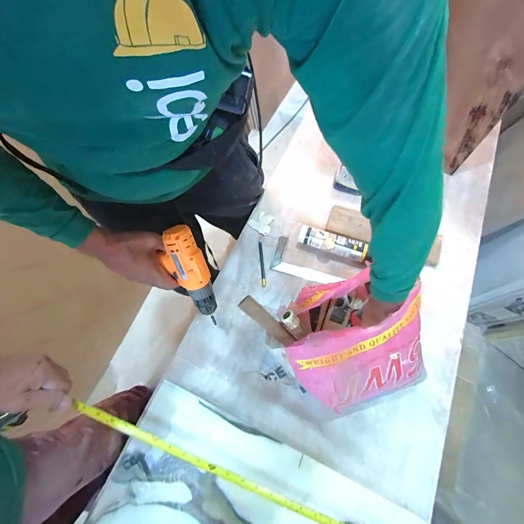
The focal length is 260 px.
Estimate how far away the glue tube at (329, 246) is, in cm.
72.3
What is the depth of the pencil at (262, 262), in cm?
73.6
